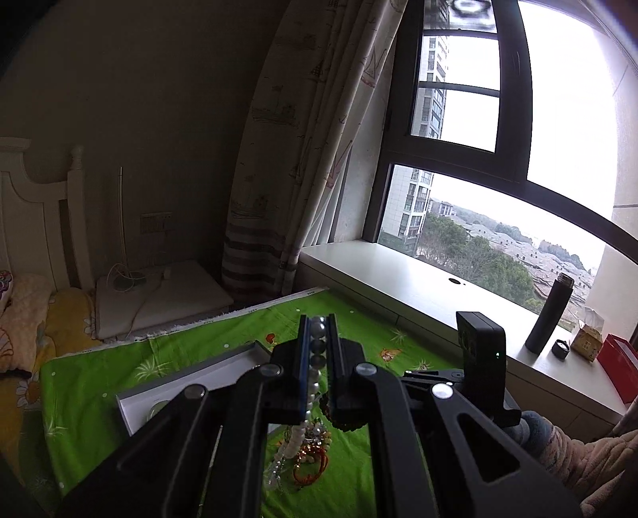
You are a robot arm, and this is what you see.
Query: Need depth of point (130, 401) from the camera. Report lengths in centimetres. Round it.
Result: roughly 25 centimetres
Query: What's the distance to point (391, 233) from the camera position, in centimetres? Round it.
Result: roughly 109 centimetres
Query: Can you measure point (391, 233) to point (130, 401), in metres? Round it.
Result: roughly 1.11 metres
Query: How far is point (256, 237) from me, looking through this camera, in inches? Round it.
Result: roughly 37 inches
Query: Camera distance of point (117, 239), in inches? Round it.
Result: roughly 30 inches
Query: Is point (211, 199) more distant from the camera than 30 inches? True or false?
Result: true
